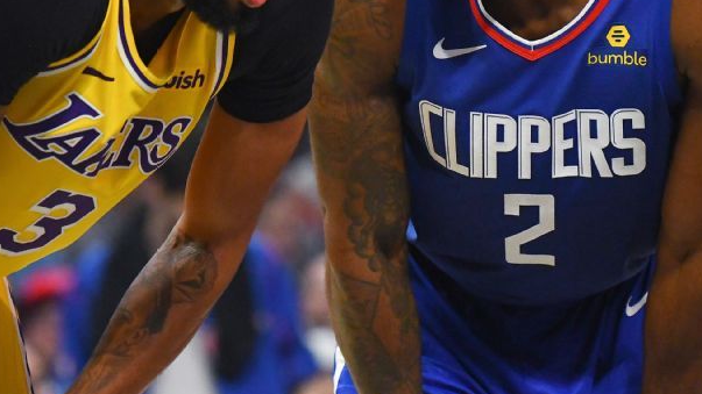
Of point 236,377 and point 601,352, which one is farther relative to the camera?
point 236,377

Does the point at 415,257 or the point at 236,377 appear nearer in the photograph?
the point at 415,257

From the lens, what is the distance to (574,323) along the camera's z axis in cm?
760

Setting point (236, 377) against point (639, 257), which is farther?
point (236, 377)

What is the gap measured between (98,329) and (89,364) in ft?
21.3

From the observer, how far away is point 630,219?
724cm

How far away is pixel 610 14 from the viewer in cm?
699

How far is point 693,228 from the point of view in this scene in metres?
7.16

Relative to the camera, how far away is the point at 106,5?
6485 millimetres

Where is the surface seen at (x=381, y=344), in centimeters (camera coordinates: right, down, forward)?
(6, 27, 733)

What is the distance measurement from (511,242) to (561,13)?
46 cm

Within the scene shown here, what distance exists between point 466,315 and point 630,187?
63cm

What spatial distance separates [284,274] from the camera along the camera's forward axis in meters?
14.4

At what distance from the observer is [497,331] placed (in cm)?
764

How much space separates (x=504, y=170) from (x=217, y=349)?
714 centimetres

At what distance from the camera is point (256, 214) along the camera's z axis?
7500 millimetres

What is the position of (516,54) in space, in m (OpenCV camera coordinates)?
(0.29, -0.25, 7.06)

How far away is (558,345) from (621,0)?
2.87 feet

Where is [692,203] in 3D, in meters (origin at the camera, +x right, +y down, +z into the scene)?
(0.61, 0.01, 7.10)

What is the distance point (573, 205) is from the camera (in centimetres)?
715

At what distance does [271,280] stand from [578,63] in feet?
23.9
